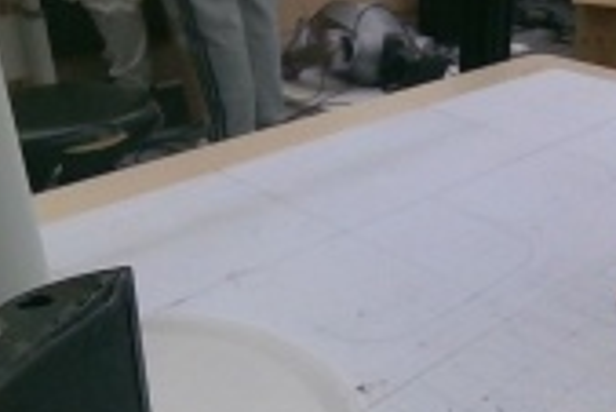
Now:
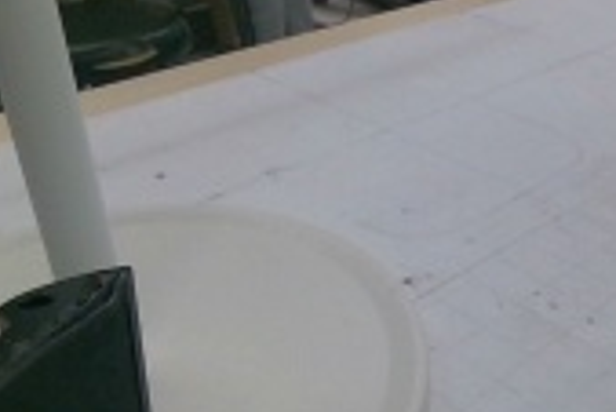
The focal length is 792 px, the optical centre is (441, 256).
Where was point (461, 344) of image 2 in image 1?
out of view
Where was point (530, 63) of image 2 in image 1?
[486, 159]
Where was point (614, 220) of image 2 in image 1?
[562, 321]
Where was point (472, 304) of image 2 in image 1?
[423, 410]
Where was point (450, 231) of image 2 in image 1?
[404, 335]
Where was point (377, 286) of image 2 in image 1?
[330, 396]
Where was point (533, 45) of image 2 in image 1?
[490, 140]
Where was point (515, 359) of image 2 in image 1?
out of view
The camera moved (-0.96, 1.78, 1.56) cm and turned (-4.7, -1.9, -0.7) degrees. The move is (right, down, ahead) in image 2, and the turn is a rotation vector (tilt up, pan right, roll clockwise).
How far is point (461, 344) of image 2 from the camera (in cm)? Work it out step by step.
Same point in image 1: out of view, so can't triangulate
Estimated depth ≈ 29.1 cm
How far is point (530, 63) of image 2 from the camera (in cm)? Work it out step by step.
Same point in image 1: (486, 159)
Lens distortion: small
Without the rotation = (486, 159) rotated by (4.7, 1.9, 0.7) degrees = (515, 93)
Disparity in y = 93 - 63 = 30 px
Pixels from centre = 93 - 256 = -163 px
Depth = (focal length × move down - pixels from centre × move ahead) / disparity = (792 × 1.78 - (-163) × 1.56) / 30 = (1409.76 - (-254.28)) / 30 = 1664.04 / 30 = 55.5 cm
